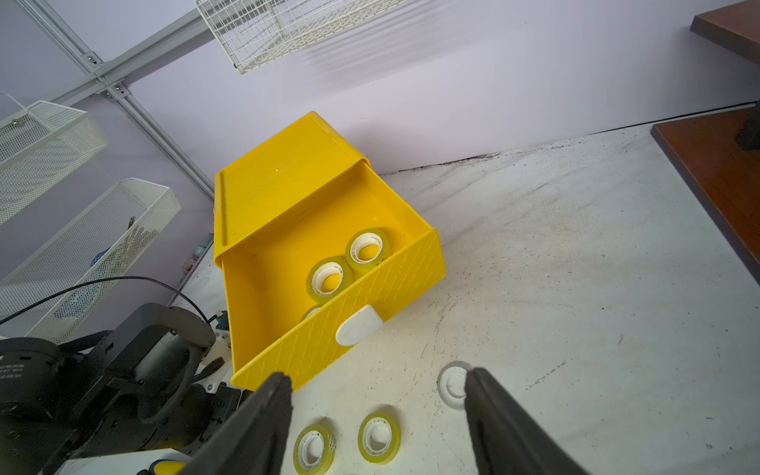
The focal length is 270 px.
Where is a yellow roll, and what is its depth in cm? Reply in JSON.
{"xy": [307, 459], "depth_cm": 32.8}
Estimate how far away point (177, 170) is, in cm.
75.6
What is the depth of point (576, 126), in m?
0.486
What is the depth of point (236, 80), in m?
0.561
